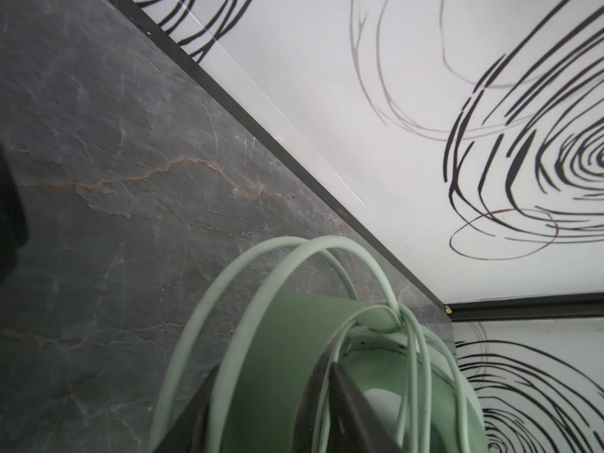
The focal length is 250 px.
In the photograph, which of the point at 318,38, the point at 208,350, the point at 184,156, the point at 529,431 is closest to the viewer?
the point at 208,350

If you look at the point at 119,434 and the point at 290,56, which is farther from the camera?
the point at 290,56

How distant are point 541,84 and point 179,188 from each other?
0.291 meters

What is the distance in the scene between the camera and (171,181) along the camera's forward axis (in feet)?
0.508

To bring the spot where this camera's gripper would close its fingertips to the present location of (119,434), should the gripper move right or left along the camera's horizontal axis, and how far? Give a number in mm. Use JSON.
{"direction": "left", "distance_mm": 73}

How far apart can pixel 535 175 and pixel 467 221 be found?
0.083 metres

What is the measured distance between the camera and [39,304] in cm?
9.6

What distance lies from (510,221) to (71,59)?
0.455m

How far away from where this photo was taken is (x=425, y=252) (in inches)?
16.53

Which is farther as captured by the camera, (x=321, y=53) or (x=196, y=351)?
(x=321, y=53)

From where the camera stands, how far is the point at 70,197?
0.370ft

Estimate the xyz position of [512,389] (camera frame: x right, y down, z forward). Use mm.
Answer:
(364, 266, 473)

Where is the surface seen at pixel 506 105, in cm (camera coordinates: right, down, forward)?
(17.6, -9.8, 24.0)

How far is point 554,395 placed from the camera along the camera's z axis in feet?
1.446

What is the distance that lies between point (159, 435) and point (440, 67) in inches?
11.71

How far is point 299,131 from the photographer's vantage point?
274 millimetres

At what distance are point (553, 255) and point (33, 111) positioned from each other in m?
0.563

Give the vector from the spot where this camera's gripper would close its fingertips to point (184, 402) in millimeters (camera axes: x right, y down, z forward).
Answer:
(-54, 36, 36)

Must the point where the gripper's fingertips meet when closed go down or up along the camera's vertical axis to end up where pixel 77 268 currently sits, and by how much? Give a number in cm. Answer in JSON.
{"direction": "up", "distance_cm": 3.4}

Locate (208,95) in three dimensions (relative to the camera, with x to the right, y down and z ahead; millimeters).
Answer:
(-75, -98, 198)

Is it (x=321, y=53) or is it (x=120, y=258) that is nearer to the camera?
(x=120, y=258)

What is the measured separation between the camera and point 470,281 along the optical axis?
1.574 feet

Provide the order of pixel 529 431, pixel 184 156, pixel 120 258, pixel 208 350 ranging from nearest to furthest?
pixel 120 258 → pixel 208 350 → pixel 184 156 → pixel 529 431

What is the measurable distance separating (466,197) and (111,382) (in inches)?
14.64

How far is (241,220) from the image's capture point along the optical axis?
0.190m

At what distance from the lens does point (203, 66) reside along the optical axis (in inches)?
9.04

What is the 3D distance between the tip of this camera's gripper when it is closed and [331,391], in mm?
22
